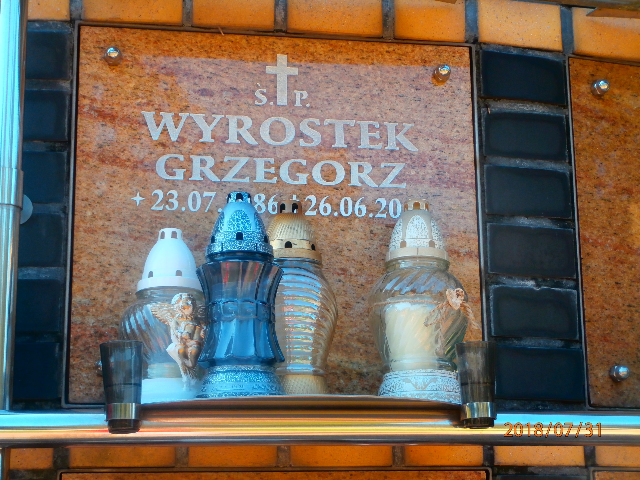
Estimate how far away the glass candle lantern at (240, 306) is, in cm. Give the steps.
Edges: (236, 191), (240, 395)
True size ≈ 22.0 cm
Size in pixels = sqrt((240 - 236)^2 + (395 - 191)^2) = 204 px
Focal length ≈ 1260 px
Distance from the camera = focal length * true size / size in pixels = 1260 * 22.0 / 204 = 135.9 cm
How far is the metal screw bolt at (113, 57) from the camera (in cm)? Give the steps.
Edges: (112, 46), (112, 65)
True size ≈ 2.4 cm
Size in pixels = 65 - 46 = 19 px
Distance from the camera = focal length * true size / size in pixels = 1260 * 2.4 / 19 = 159.2 cm
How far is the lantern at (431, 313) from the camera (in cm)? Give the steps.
Edges: (422, 198), (422, 398)
True size ≈ 22.7 cm
Size in pixels = 398 - 198 = 200 px
Distance from the camera = focal length * true size / size in pixels = 1260 * 22.7 / 200 = 143.0 cm
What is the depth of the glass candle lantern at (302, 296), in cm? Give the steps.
Edges: (298, 200), (309, 393)
True size ≈ 22.5 cm
Size in pixels = sqrt((309 - 298)^2 + (393 - 200)^2) = 193 px
Distance from the camera = focal length * true size / size in pixels = 1260 * 22.5 / 193 = 146.9 cm
